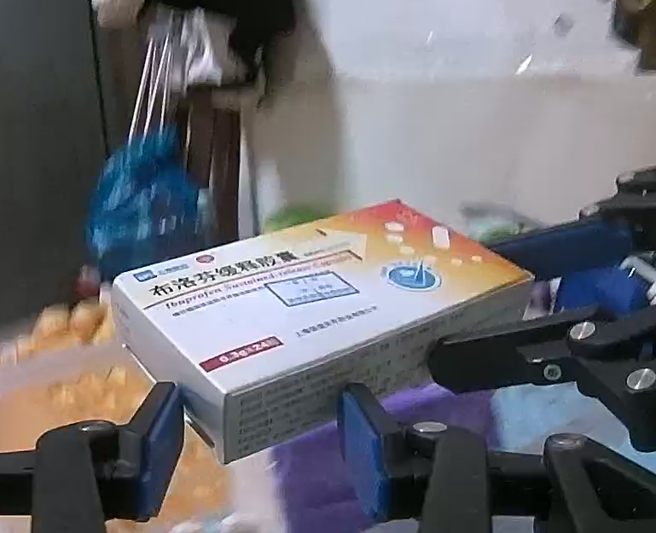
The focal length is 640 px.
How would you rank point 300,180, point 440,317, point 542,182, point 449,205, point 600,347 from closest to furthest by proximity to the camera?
point 600,347
point 440,317
point 542,182
point 449,205
point 300,180

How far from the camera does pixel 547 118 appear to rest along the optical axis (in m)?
0.95

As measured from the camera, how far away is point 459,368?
0.18 meters

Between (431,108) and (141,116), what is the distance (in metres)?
1.10

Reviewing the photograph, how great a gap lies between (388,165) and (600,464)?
1.20m

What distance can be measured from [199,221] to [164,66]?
0.51m

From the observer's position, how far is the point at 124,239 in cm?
149.5

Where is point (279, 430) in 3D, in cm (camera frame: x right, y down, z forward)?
(-1.2, 4.1, 15.5)

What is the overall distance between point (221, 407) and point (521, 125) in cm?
95.8

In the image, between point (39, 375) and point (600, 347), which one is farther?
point (39, 375)

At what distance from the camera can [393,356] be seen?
0.570ft

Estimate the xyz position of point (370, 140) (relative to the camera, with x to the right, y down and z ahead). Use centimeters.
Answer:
(9.1, -26.0, 130.0)

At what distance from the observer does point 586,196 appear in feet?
3.05

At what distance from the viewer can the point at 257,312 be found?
0.559ft

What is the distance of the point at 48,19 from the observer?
2.32 m

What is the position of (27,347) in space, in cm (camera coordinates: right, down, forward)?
(-56.6, 15.7, 110.4)

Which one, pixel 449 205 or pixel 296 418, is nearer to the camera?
pixel 296 418

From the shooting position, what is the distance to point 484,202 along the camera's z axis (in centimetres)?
110.2

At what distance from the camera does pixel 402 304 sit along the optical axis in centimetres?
18.2

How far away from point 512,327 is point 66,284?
268.5cm

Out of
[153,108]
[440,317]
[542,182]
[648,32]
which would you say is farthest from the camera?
[153,108]

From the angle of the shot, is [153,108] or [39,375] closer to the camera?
[39,375]

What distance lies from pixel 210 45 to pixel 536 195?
821 mm
